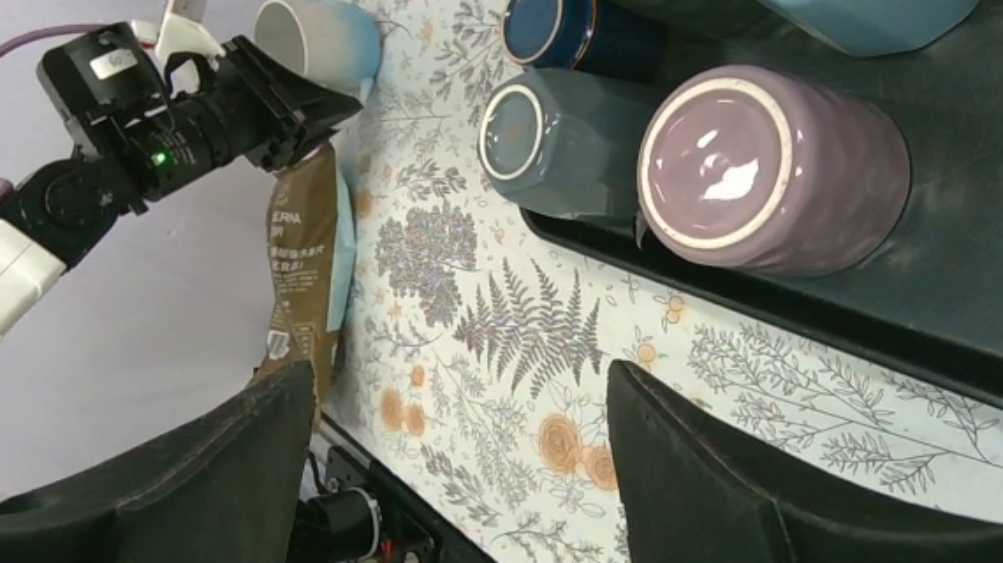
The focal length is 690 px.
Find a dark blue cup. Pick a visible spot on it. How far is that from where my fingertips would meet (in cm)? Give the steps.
Where the fingertips would meet: pixel (458, 373), depth: about 14.9 cm
Dark blue cup: pixel (560, 25), depth: about 36.3 cm
Ahead = object depth - fingertip depth = 36.3 - 14.9 = 21.4 cm
Right of the fingertips: about 5.2 cm
Down from the fingertips: about -15.5 cm
Straight-line distance = sqrt(ahead^2 + right^2 + down^2) = sqrt(21.4^2 + 5.2^2 + (-15.5)^2) = 26.9 cm
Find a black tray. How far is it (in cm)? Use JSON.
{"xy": [935, 307], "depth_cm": 29.3}
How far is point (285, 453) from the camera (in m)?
0.125
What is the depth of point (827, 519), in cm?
6.6
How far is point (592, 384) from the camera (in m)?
0.449
